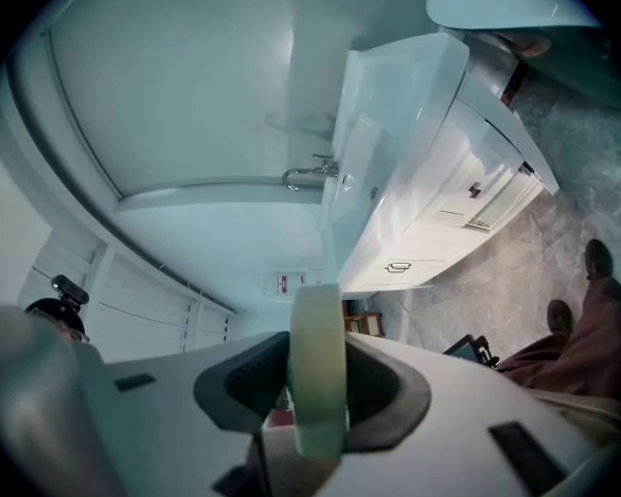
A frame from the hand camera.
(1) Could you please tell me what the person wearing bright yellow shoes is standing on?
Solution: The shoes are actually dark; they're on a grey, marbled-looking floor.
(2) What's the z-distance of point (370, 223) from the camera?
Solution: About 38.6 cm.
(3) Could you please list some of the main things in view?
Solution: A sink, faucet, white cabinet, gripper, and a person's legs and shoes.
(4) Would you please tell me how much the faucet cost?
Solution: Sorry, I can't tell its price from a photo.
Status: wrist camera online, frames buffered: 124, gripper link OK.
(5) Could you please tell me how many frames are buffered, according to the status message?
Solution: The status message says that 124 frames are buffered.
